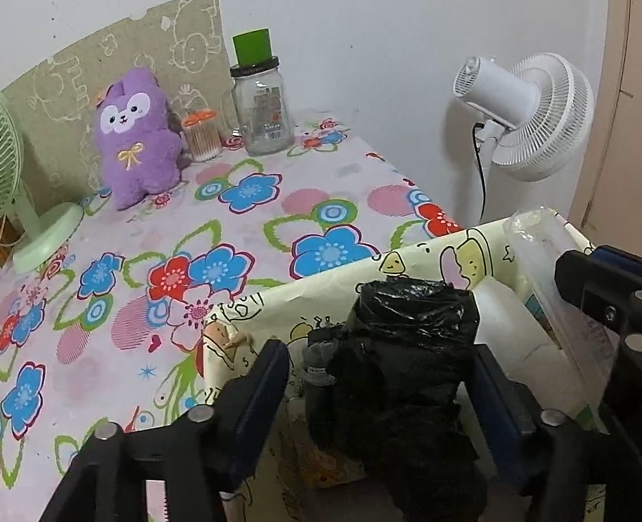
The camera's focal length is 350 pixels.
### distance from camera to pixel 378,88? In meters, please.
0.627 meters

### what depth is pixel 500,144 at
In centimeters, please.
60.3 centimeters

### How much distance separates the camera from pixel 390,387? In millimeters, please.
105 millimeters

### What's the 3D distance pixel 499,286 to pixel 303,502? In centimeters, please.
15.4 centimeters

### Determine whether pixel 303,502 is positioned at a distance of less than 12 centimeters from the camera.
no

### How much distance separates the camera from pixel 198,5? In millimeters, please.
434 millimeters

